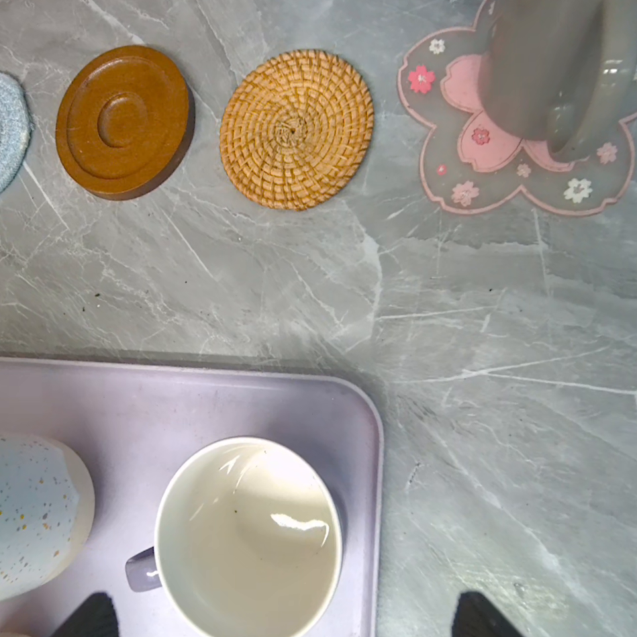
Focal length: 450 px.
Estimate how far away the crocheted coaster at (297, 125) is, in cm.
29.1
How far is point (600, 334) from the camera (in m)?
0.258
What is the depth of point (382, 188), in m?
0.296
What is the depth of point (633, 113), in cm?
26.7
